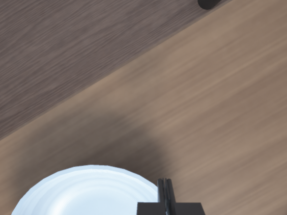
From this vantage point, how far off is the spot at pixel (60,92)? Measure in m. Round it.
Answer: About 1.11 meters.
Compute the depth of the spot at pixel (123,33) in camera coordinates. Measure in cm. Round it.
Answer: The depth is 108 centimeters.
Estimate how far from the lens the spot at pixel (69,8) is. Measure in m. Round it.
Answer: Estimated at 1.06 meters.
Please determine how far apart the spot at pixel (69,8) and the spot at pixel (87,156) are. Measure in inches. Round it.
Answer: 41 inches
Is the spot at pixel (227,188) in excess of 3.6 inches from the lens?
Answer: yes
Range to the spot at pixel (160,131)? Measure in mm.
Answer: It's about 183 millimeters away.
